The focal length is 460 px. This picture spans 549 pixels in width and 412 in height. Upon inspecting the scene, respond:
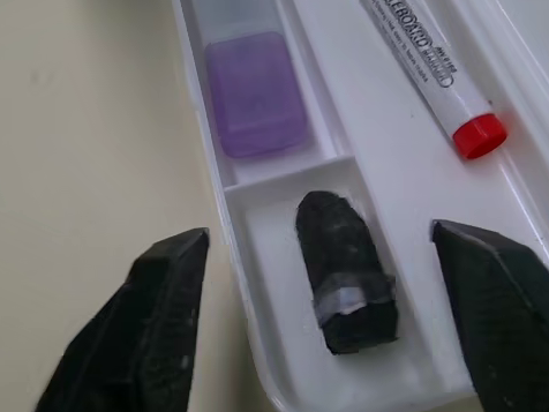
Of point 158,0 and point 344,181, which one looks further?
point 158,0

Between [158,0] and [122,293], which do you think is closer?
[122,293]

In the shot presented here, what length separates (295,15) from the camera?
0.517ft

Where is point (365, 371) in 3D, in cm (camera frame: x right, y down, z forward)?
(2.3, 4.1, 11.4)

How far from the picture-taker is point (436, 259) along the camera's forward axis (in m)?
0.124

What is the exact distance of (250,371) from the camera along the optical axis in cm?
11.7

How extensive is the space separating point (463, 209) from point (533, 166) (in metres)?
0.023

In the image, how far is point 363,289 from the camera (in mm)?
105

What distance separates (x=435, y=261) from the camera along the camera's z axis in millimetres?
124

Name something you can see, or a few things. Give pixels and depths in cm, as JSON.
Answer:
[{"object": "small dark block", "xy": [345, 272], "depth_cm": 10.8}, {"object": "red marker", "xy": [407, 34], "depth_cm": 14.1}, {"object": "highlighter", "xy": [245, 73], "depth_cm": 13.7}]

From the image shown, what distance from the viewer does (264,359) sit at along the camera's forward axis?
0.118 m

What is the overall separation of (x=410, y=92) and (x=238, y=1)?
0.217 ft

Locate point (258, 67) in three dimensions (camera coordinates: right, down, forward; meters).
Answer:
(-0.005, -0.042, 0.137)

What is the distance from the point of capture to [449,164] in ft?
0.439

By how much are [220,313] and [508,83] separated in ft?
0.344

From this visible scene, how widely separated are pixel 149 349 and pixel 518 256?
0.060 metres

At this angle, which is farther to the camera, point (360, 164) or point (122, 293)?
point (360, 164)

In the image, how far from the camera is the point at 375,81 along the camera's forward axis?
14.5 centimetres
